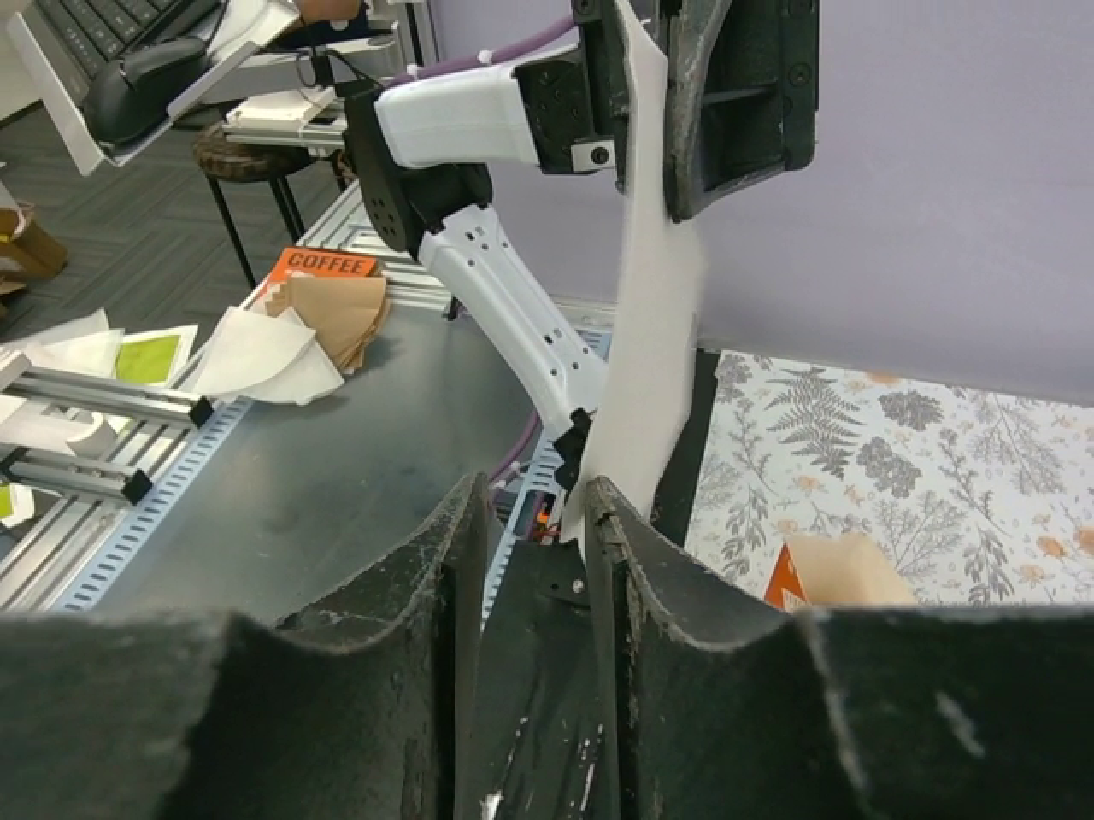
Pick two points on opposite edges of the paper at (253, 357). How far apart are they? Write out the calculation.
Physical size ≈ 9.4 cm
Opposite edges: (240, 393), (268, 318)
Size in the image = √((268 − 240)² + (393 − 318)²) = 80 px
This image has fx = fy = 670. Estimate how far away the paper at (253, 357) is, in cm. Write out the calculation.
Depth = focal length × physical size / size in the image = 670 × 9.4 / 80 = 78.7 cm
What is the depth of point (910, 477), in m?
0.64
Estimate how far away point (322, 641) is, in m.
0.07
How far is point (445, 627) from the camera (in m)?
0.08
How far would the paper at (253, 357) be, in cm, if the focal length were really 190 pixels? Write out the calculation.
Depth = focal length × physical size / size in the image = 190 × 9.4 / 80 = 22.3 cm
